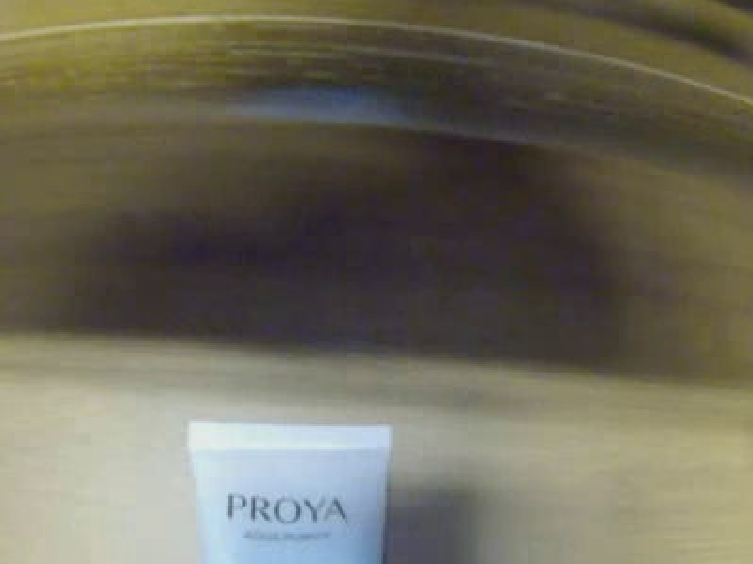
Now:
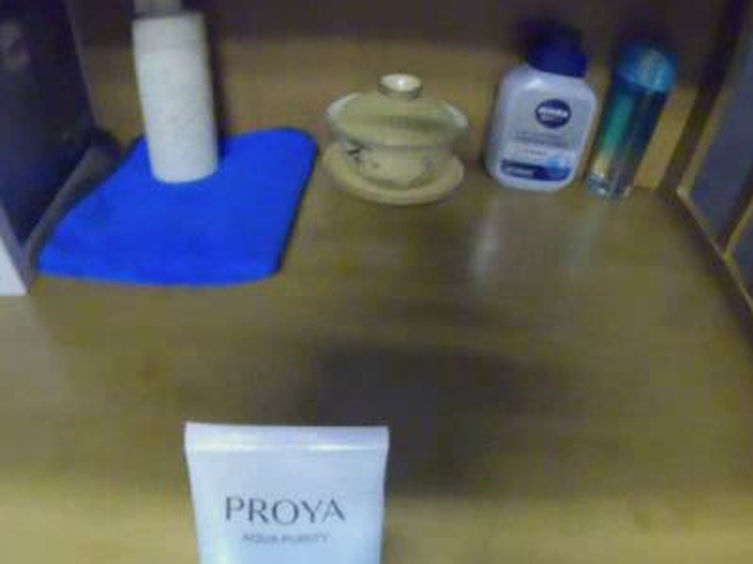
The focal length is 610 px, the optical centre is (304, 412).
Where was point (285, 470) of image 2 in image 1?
moved
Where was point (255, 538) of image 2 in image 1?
moved
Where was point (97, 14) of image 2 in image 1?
out of view
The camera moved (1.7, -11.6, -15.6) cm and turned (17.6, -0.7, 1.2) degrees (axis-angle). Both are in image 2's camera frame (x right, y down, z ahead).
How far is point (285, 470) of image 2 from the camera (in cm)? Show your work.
Same point in image 1: it moved, so can't triangulate
Depth by eye ≈ 11.7 cm
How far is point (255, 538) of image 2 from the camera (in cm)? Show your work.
Same point in image 1: it moved, so can't triangulate
Depth by eye ≈ 11.9 cm
